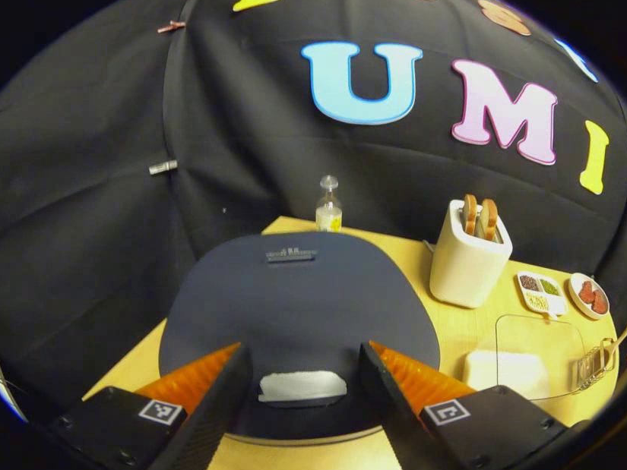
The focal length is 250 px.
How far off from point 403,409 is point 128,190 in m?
0.860

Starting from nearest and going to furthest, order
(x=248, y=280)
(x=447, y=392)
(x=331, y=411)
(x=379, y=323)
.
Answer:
(x=447, y=392) → (x=331, y=411) → (x=379, y=323) → (x=248, y=280)

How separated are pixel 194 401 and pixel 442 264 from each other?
458mm

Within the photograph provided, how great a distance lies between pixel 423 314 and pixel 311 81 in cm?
68.6

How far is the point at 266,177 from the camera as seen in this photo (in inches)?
28.97

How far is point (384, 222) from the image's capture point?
2.267 feet

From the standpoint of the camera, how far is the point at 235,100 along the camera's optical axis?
62.9cm

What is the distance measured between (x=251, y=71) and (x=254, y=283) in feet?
2.443

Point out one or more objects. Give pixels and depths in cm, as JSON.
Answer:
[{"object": "silver button", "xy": [302, 384], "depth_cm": 12.5}, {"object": "rice cooker", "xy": [302, 304], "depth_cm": 18.0}]

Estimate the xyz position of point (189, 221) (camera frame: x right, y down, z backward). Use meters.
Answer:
(-0.460, -0.064, -0.823)

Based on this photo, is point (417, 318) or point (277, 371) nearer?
point (277, 371)

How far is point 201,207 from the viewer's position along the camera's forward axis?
32.14 inches

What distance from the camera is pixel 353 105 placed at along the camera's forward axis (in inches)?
22.03

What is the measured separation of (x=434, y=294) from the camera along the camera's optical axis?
1.430ft

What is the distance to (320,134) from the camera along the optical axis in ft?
2.056

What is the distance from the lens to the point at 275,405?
0.112 metres

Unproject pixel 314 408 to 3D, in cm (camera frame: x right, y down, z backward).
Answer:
(0.2, 11.8, -11.2)

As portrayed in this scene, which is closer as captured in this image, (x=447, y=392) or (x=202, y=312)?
(x=447, y=392)
